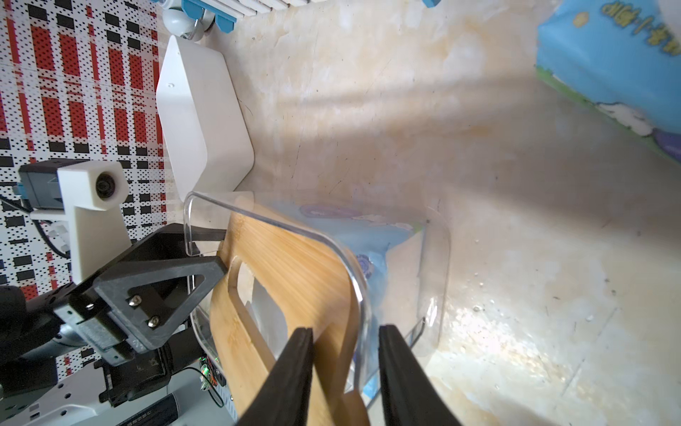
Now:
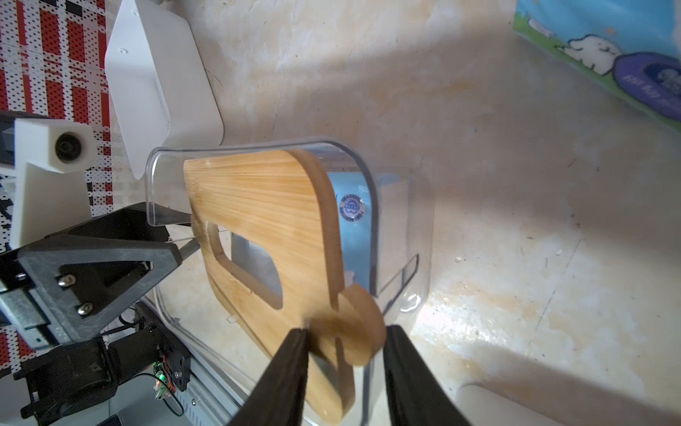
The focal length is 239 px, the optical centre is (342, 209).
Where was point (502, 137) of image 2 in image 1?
[525, 188]
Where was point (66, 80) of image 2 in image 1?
[129, 106]
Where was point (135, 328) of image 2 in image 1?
[185, 325]
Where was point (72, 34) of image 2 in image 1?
[133, 66]
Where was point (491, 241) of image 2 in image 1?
[512, 295]
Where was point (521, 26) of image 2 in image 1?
[545, 76]
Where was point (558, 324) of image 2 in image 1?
[587, 395]
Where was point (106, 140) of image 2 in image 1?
[161, 155]
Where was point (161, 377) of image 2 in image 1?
[205, 371]
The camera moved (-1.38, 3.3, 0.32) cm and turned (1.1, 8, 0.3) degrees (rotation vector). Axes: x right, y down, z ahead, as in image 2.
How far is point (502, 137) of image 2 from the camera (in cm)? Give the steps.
Same point in image 1: (525, 188)
Lens distortion: small
Corrected for the turn = (525, 188) rotated by (-1.1, -8, -0.3) degrees = (477, 193)
Disparity in y = 193 − 137 = 56 px
Pixels from centre = 193 − 209 = -16 px
Depth = (focal length × move down − pixels from centre × move ahead) ÷ disparity = (239 × 3.3 − (-16) × 0.32) ÷ 56 = (788.7 − (-5.12)) ÷ 56 = 793.82 ÷ 56 = 14.2 cm
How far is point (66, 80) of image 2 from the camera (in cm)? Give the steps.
Same point in image 1: (129, 106)
Lens distortion: small, but non-square pixels can throw off triangulation
Estimated depth ≈ 49.0 cm
